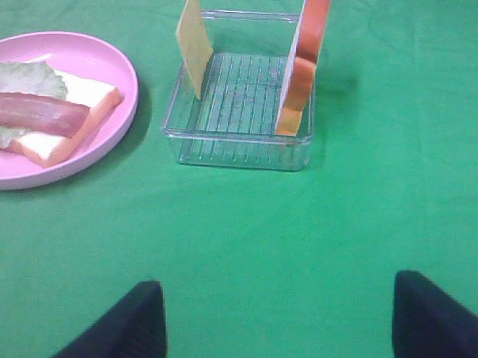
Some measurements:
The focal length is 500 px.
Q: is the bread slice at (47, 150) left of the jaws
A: Yes.
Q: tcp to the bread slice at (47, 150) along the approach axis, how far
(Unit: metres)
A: Roughly 0.329 metres.
